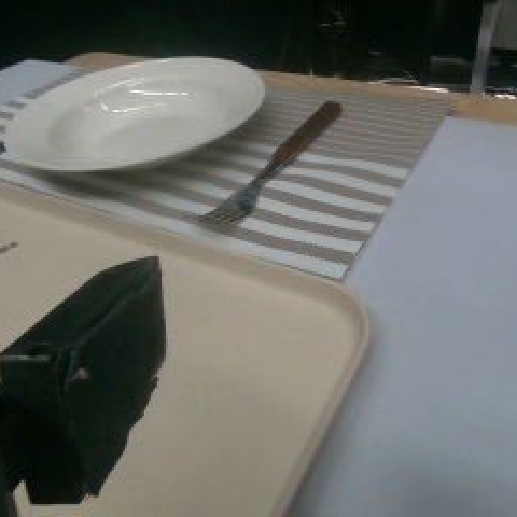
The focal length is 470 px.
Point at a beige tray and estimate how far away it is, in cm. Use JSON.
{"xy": [268, 326], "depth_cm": 24.3}
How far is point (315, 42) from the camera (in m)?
1.713
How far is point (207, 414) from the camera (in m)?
0.209
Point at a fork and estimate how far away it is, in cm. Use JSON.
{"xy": [235, 207], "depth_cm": 32.6}
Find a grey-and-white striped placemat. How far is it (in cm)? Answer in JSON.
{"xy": [328, 197], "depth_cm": 33.0}
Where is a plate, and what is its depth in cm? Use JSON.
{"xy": [128, 117], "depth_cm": 44.0}
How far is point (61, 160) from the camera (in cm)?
34.3
